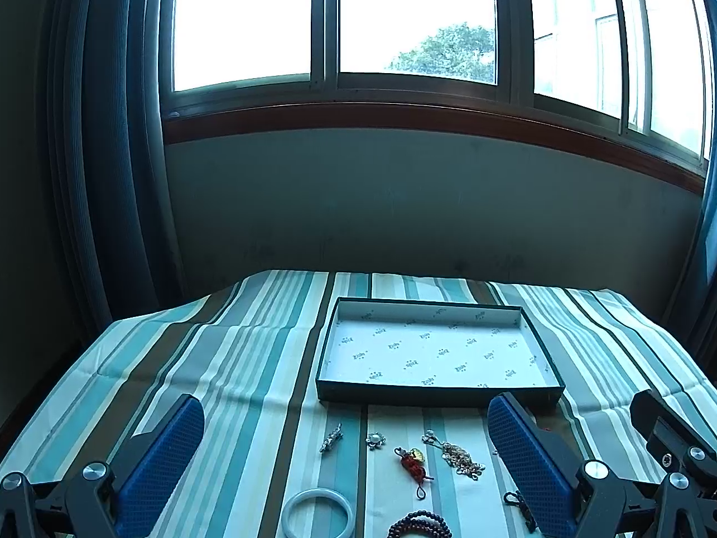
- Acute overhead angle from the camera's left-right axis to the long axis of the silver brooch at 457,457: 49 degrees
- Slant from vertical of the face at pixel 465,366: 90 degrees
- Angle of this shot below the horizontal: 25 degrees
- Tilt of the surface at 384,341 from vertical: 90 degrees
